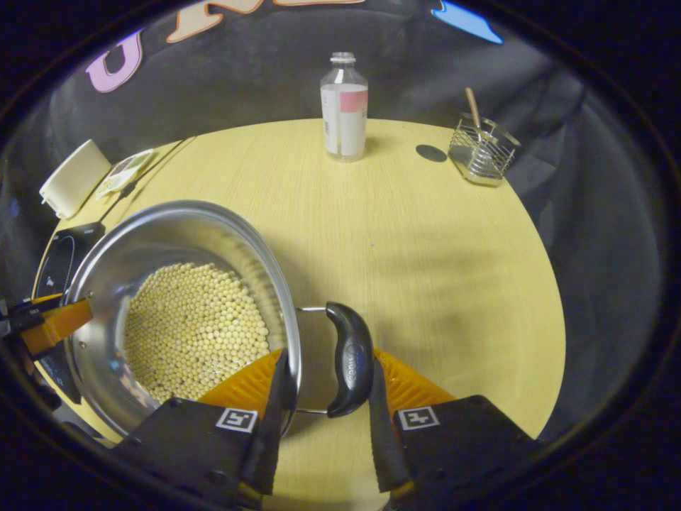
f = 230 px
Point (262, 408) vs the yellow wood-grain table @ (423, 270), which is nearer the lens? point (262, 408)
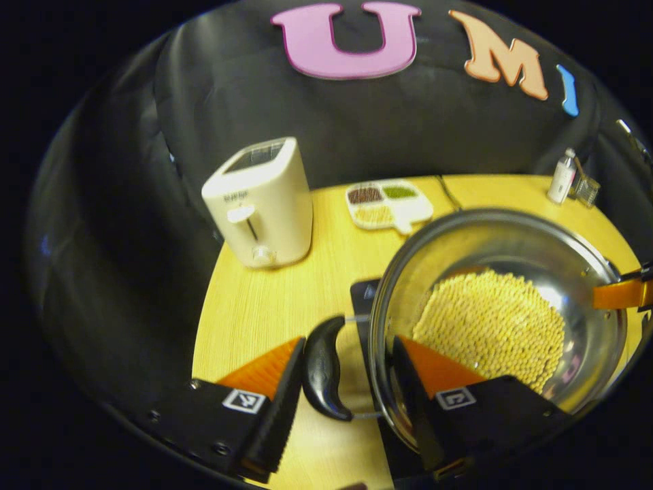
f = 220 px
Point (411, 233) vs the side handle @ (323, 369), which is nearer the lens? side handle @ (323, 369)
